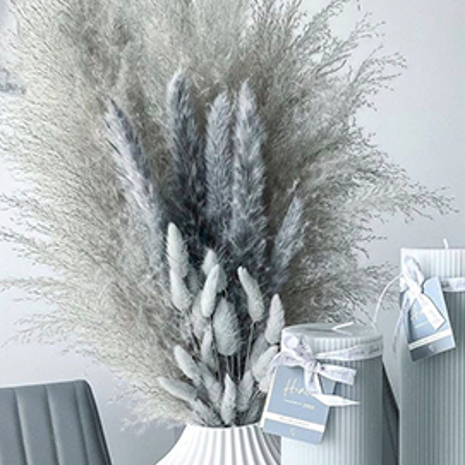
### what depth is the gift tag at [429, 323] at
Around 1080 millimetres

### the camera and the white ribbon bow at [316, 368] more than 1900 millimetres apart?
No

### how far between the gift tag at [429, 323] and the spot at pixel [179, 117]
Around 237 millimetres

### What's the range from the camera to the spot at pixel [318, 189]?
Around 1178 millimetres

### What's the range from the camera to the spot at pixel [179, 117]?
Around 1097 millimetres

